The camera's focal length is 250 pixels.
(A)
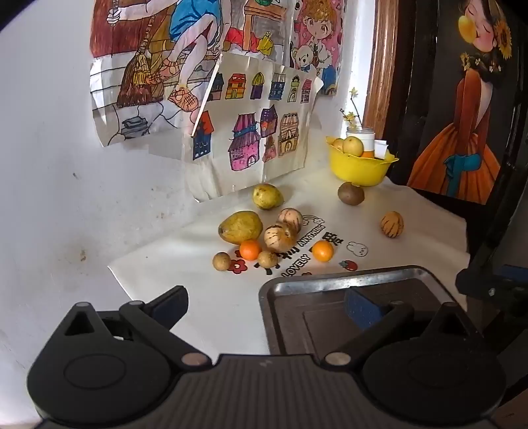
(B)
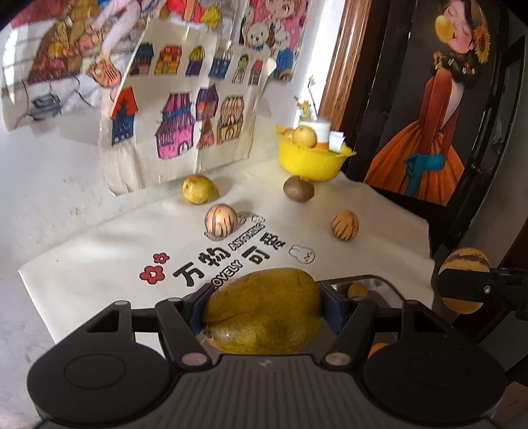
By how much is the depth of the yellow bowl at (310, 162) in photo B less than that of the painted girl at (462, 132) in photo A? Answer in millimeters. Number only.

203

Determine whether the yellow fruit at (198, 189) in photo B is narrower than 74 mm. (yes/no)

yes

